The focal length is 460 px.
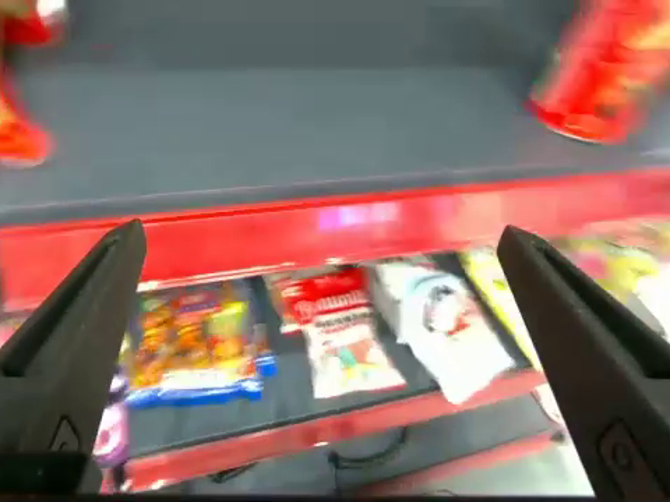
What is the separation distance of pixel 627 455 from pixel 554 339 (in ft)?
0.09

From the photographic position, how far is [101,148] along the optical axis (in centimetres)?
21.2

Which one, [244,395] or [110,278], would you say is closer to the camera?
[110,278]

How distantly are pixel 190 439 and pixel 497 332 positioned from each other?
1.156 feet

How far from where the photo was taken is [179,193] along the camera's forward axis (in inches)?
8.08

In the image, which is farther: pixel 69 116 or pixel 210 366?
pixel 210 366

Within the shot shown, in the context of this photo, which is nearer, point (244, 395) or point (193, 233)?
point (193, 233)

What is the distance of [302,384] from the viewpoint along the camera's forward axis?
1.618 feet

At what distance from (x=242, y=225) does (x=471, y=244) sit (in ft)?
0.50

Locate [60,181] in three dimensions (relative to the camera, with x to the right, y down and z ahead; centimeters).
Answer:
(-12.3, -3.1, 19.2)

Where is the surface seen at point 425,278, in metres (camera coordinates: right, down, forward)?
(0.099, 0.031, 0.520)

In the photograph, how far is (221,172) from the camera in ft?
0.73

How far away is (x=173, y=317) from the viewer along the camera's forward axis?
19.09 inches

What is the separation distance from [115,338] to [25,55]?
239 millimetres

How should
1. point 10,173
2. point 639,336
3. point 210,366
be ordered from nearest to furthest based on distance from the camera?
1. point 639,336
2. point 10,173
3. point 210,366

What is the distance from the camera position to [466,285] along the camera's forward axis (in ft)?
1.76

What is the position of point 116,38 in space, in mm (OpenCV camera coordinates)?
(-139, -136, 277)

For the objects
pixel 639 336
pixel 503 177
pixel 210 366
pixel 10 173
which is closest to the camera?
pixel 639 336

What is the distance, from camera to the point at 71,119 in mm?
221

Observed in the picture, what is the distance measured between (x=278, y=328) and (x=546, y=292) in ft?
1.43

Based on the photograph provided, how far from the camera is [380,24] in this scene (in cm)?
36.4

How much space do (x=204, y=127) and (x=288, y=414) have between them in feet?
1.09

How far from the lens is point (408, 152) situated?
10.61 inches
